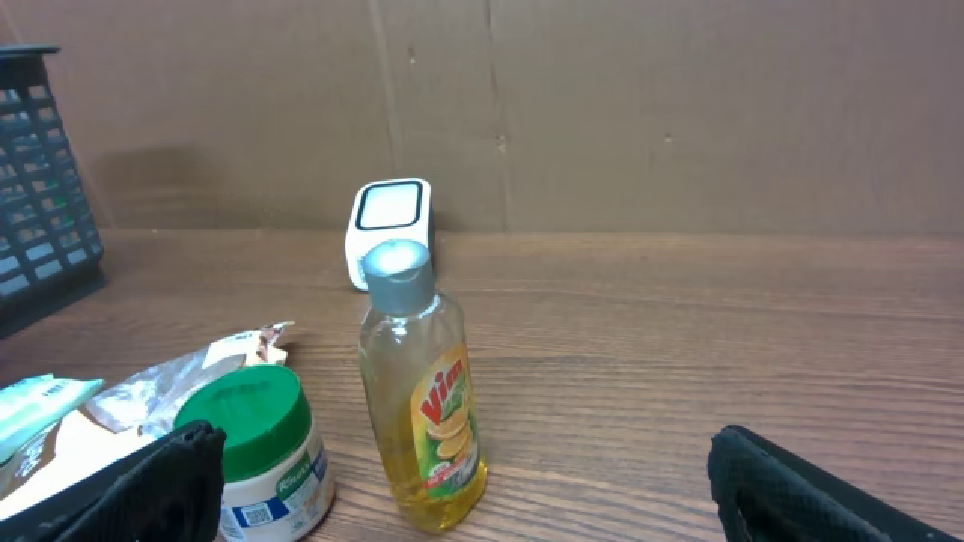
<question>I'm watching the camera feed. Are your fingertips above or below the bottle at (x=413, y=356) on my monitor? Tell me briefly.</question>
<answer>The fingertips appear below the bottle at (x=413, y=356) in the 2D image.</answer>
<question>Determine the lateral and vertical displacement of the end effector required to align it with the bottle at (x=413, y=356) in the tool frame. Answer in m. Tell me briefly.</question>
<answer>It's 0.030 m left and 0.058 m down.</answer>
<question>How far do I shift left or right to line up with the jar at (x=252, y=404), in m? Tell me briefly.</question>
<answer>0.121 m left, roughly.</answer>
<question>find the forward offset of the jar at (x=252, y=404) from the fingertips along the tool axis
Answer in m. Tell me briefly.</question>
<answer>It's 0.134 m.</answer>
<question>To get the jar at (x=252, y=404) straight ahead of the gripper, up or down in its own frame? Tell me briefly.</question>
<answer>Move down.</answer>
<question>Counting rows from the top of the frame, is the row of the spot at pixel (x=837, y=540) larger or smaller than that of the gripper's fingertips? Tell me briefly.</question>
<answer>The row number is larger for the spot at pixel (x=837, y=540).</answer>
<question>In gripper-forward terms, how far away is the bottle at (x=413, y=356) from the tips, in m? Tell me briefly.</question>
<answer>About 0.115 m along the axis.</answer>
